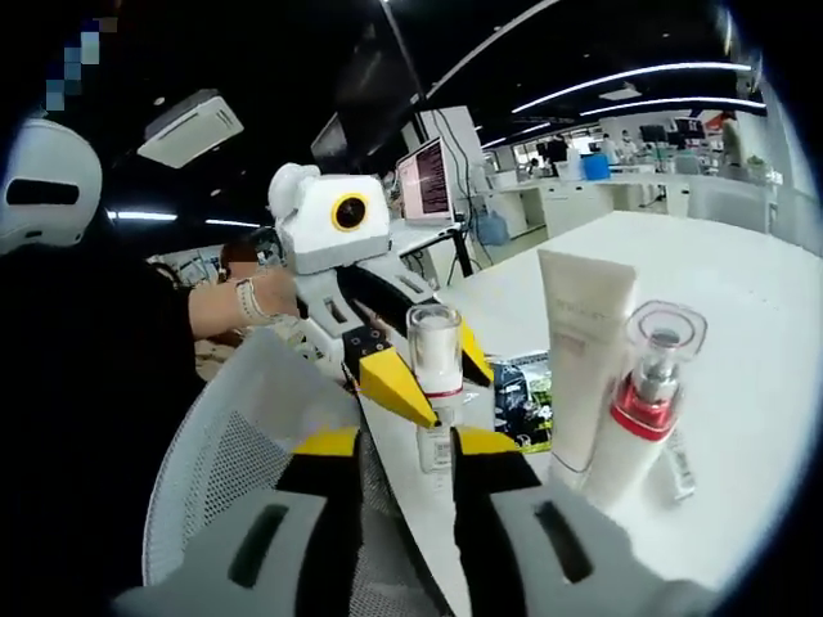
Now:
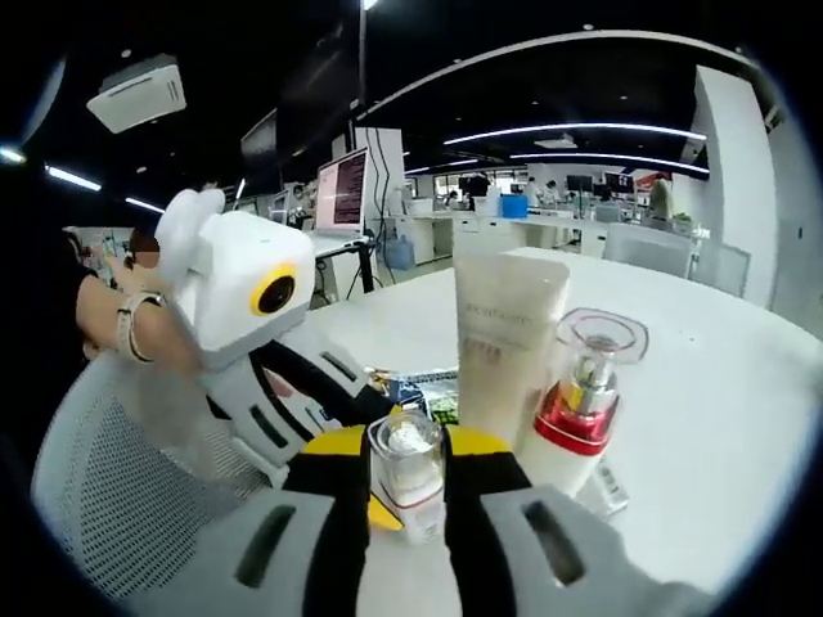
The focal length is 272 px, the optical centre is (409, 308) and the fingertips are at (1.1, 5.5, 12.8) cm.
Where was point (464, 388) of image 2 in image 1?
[556, 376]
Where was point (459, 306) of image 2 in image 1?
[547, 299]
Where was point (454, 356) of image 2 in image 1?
[547, 342]
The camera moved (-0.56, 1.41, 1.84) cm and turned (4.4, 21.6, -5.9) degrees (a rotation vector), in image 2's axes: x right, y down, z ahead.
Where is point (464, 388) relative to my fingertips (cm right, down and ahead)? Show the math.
Match in image 1: (556, 376)
Lens distortion: too large to triangulate
Depth by eye ≈ 14.0 cm
Right of the camera ≈ 3.0 cm
Down from the camera ≈ 4.3 cm
From the fingertips = (right, down, depth) - fingertips = (3.0, 4.3, 14.0) - (1.1, 5.5, 12.8) = (1.9, -1.2, 1.2) cm
Would the fingertips close on that exact spot? maybe
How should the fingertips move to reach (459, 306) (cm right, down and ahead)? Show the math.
Match in image 1: (547, 299)
Lens distortion: too large to triangulate
Depth by eye ≈ 13.5 cm
Right of the camera = (x - centre x) * depth / focal length = (459 - 409) * 13.5 / 272 = 2.5 cm
Down from the camera = (y - centre y) * depth / focal length = (306 - 308) * 13.5 / 272 = -0.1 cm
From the fingertips = (right, down, depth) - fingertips = (2.5, -0.1, 13.5) - (1.1, 5.5, 12.8) = (1.4, -5.6, 0.7) cm
Would the fingertips close on that exact spot? no
